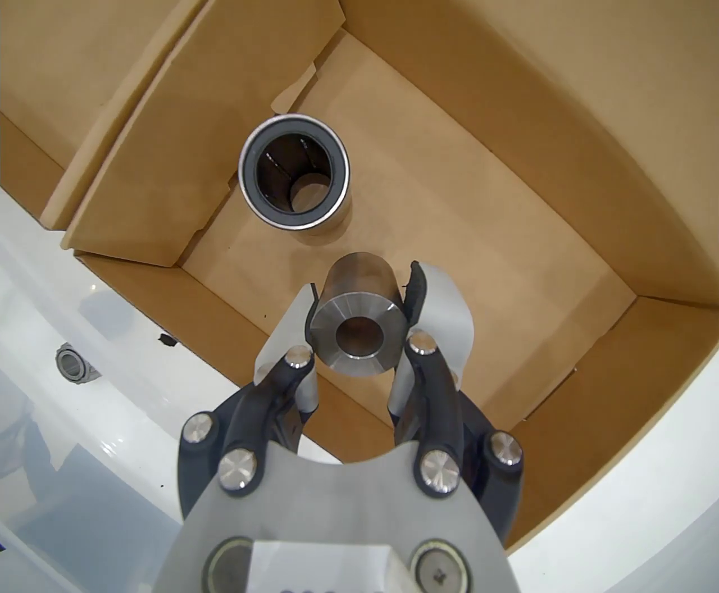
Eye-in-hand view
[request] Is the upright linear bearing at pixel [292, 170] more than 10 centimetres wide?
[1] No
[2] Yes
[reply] [1] No
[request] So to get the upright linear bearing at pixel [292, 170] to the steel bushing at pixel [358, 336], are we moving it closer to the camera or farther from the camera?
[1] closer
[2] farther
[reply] [1] closer
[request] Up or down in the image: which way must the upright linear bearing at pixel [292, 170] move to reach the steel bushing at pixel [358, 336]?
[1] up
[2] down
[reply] [2] down
